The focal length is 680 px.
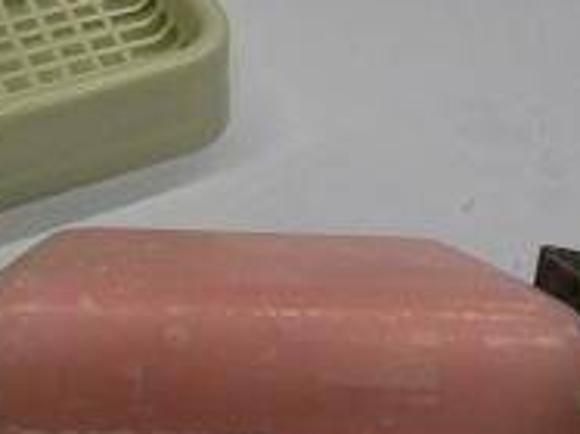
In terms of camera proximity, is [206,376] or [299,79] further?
[299,79]

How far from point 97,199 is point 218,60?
52 mm

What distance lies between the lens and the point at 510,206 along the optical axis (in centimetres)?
20.9

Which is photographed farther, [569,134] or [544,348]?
[569,134]

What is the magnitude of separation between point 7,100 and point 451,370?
131 mm

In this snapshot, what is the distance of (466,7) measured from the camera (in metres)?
0.268

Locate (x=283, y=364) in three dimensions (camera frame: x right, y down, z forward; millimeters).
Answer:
(-1, 16, 72)

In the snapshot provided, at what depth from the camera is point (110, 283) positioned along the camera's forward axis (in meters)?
0.075

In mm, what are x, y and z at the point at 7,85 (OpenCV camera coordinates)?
(-83, -39, 188)

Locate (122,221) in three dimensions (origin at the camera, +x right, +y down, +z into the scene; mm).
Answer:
(-47, 1, 184)

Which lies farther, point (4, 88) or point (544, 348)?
point (4, 88)

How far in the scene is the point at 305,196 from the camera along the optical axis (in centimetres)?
19.9

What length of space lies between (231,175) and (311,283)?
124mm

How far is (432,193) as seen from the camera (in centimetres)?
20.7

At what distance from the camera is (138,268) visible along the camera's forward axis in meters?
0.081

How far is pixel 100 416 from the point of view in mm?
70

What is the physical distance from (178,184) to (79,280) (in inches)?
4.79

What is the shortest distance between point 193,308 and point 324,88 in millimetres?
167

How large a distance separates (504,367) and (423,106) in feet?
0.538

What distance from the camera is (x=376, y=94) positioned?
0.758 feet

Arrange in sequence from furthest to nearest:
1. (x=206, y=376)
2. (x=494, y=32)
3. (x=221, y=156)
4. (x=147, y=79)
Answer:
(x=494, y=32) > (x=221, y=156) > (x=147, y=79) > (x=206, y=376)

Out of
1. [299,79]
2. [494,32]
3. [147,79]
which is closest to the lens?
[147,79]

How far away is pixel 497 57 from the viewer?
25.1cm
